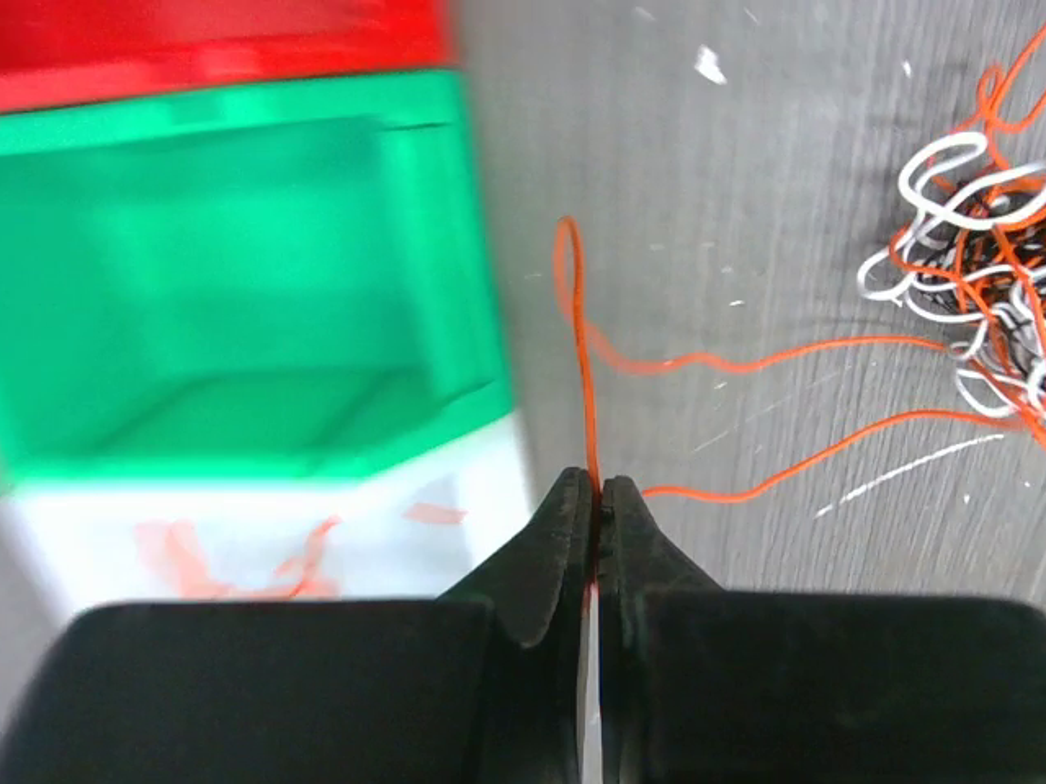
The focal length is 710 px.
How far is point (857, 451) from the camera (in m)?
0.29
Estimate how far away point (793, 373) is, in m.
0.28
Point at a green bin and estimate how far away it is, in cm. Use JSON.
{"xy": [201, 253], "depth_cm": 28.8}
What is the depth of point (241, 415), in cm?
27.0
